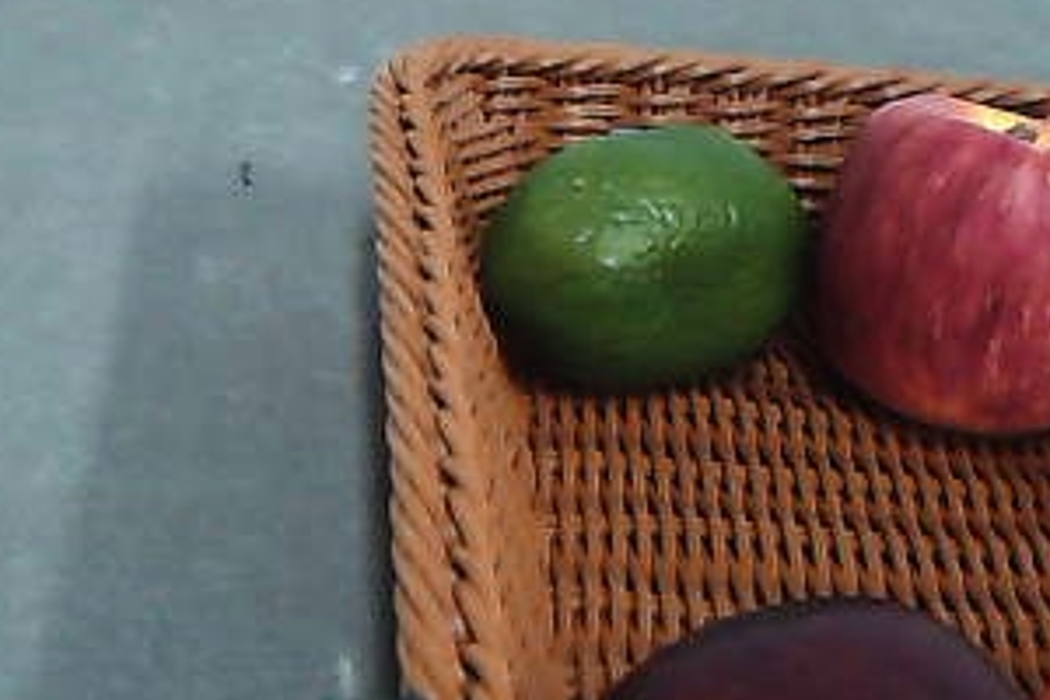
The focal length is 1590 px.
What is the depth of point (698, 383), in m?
0.373
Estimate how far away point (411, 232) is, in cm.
31.4
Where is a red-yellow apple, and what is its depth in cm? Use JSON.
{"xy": [988, 264], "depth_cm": 32.7}
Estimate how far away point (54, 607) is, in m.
0.306
